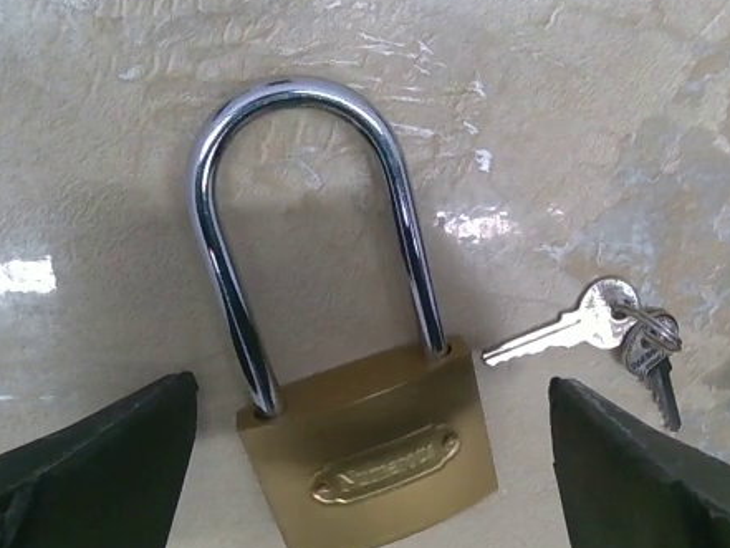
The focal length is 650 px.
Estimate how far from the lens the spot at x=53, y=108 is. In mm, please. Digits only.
127

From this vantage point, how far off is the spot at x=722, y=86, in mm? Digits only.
153

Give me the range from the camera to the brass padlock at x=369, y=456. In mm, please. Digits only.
151

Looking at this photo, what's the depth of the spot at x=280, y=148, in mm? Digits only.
138

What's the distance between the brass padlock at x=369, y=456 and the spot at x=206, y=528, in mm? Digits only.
52

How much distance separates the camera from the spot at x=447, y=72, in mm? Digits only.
139

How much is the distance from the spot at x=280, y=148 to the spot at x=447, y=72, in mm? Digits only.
39

